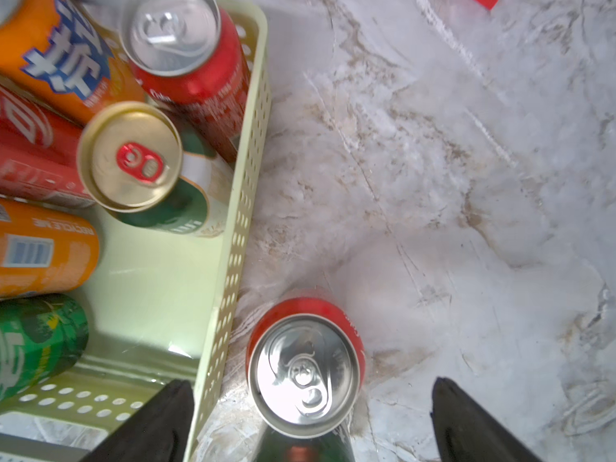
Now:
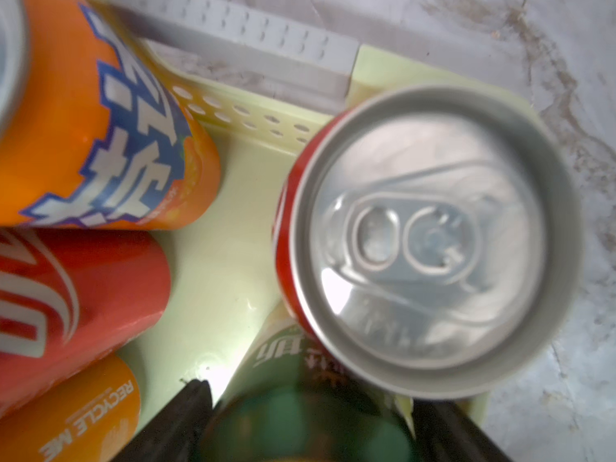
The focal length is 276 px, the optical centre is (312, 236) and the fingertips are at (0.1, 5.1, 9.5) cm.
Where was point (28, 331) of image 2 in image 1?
[26, 124]
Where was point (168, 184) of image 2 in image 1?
[100, 77]
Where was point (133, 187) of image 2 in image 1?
[76, 64]
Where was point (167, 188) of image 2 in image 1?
[99, 79]
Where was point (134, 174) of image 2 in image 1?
[76, 56]
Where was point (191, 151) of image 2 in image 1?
[115, 66]
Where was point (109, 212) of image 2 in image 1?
[65, 79]
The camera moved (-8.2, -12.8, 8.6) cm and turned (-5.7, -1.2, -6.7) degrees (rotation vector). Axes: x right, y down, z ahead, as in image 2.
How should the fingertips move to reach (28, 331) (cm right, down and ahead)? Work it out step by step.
In image 1: (26, 124)
Lens distortion: small, but non-square pixels can throw off triangulation
Estimated depth ~ 8.1 cm
Right of the camera ~ -8.4 cm
Down from the camera ~ 2.6 cm
Offset = (right, down, depth) - fingertips = (-8.4, 2.6, 8.1) - (0.1, 5.1, 9.5) = (-8.5, -2.5, -1.4) cm
Is that point where the fingertips would close? no
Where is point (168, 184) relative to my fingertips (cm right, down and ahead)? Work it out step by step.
In image 1: (100, 77)
Lens distortion: small, but non-square pixels can throw off triangulation
Estimated depth ~ 10.8 cm
Right of the camera = (x - centre x) * depth / focal length = (168 - 312) * 10.8 / 276 = -5.6 cm
Down from the camera = (y - centre y) * depth / focal length = (184 - 236) * 10.8 / 276 = -2.0 cm
Offset = (right, down, depth) - fingertips = (-5.6, -2.0, 10.8) - (0.1, 5.1, 9.5) = (-5.7, -7.1, 1.3) cm
Is that point where the fingertips would close? no
